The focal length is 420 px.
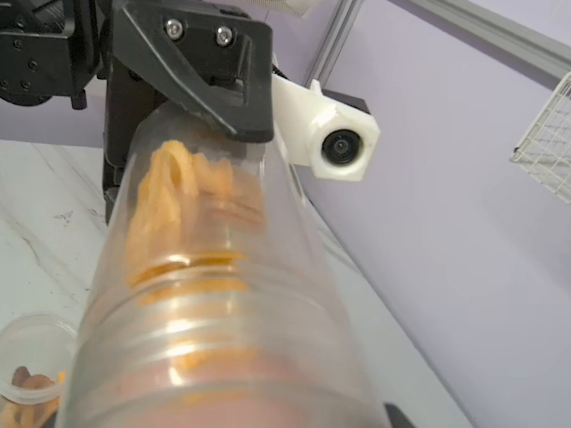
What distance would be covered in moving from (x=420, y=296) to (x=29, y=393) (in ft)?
1.830

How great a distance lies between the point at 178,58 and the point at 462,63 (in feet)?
1.945

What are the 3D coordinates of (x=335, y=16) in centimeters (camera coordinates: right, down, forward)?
(9.0, -35.2, 81.8)

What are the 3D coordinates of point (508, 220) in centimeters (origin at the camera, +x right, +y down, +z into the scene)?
(27.4, 0.5, 58.9)

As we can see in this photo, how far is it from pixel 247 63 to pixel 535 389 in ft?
1.838

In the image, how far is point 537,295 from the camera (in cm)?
56.3

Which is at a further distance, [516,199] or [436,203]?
[436,203]

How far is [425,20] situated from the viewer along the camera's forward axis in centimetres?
69.1

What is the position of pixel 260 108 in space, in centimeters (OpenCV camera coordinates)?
(-0.9, -3.3, 13.9)

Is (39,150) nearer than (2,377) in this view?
No

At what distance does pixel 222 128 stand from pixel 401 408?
1.735 feet

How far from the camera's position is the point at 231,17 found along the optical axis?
168mm

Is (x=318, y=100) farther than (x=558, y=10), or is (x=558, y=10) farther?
(x=558, y=10)

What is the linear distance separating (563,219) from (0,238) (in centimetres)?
67.1

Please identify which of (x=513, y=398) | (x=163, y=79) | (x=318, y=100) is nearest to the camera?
(x=163, y=79)

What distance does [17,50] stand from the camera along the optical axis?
225 millimetres

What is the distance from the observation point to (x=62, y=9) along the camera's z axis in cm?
23.6

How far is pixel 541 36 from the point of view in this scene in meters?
0.538

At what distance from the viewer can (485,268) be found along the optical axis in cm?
61.2

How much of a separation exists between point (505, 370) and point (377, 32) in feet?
1.712

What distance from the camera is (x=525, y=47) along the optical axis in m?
0.551

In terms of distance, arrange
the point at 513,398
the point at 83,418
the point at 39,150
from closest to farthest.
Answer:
the point at 83,418, the point at 513,398, the point at 39,150

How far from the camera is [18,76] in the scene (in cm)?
23.5
